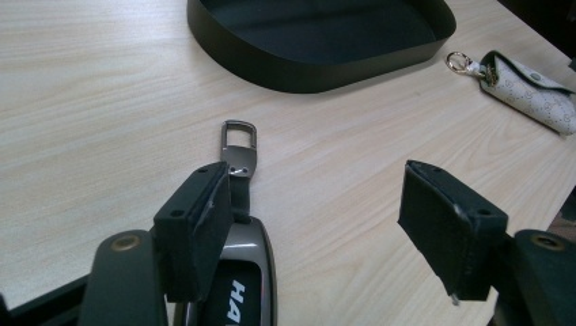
What's the z-distance of the tray seen at 299,45 from the camera (mm)? Reply in plain English.
Answer:
It's 253mm away.
Would you mind estimating how wide the key clip seen at 238,155 is (mm)? Reply in plain English.
Answer:
About 20mm.
Which of the key clip seen at 238,155 and the grey patterned pouch seen at 511,82 is at the front, depth-wise? Reply in plain English.
Answer:
Should be the key clip.
